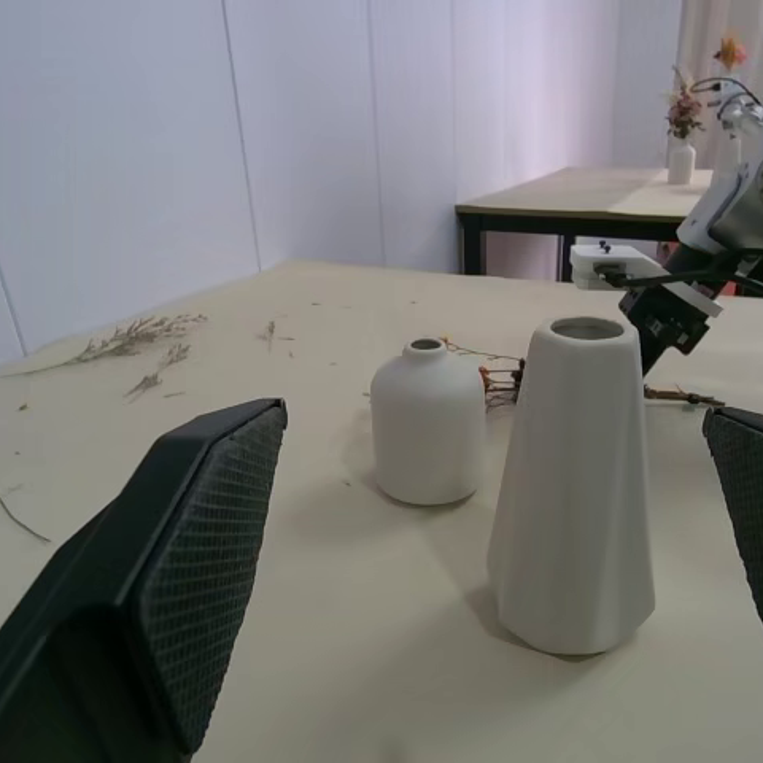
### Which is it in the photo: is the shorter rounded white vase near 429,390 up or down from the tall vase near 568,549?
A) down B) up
B) up

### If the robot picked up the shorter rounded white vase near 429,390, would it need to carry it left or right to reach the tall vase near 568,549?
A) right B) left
A) right

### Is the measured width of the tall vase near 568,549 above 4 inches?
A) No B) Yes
A) No

